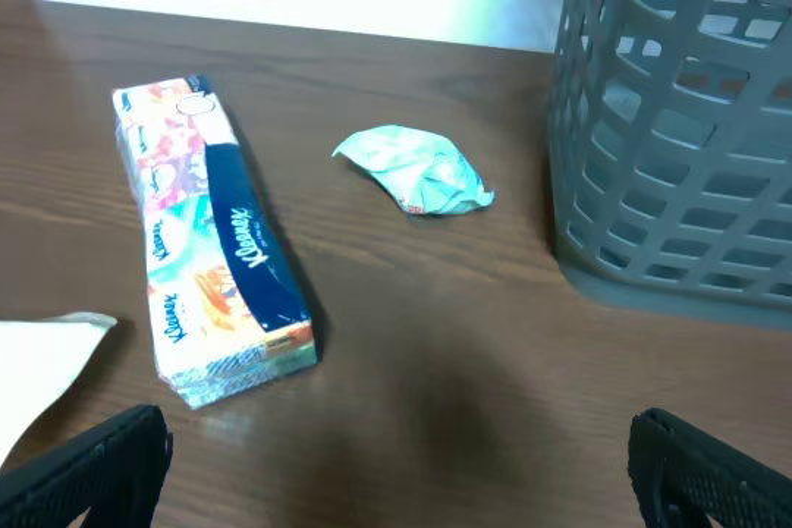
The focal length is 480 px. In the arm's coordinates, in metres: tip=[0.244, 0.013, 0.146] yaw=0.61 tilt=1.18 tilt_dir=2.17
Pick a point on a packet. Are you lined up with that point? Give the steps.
Packet: pixel (229, 314)
Where the gripper would land if lowered straight down: below the image
Gap right in the image ≈ -0.079 m
Gap up in the image ≈ 0.099 m
Image right, in the arm's axes = (cos(yaw), sin(yaw)) = (cos(0.61), sin(0.61)) = (0.820, 0.573)
Image up, in the arm's axes = (-sin(yaw), cos(yaw)) = (-0.573, 0.820)
Move = gap right × image right + gap up × image up = -0.079 × (0.820, 0.573) + 0.099 × (-0.573, 0.820) = (-0.122, 0.036) m
New position = tip + move = (0.244, 0.013) + (-0.122, 0.036) = (0.122, 0.049) m
Distance to move = √((-0.122)² + 0.036²) = 0.127 m
Lined up (within 0.02 m)? 0.127 ≥ 0.02, so no
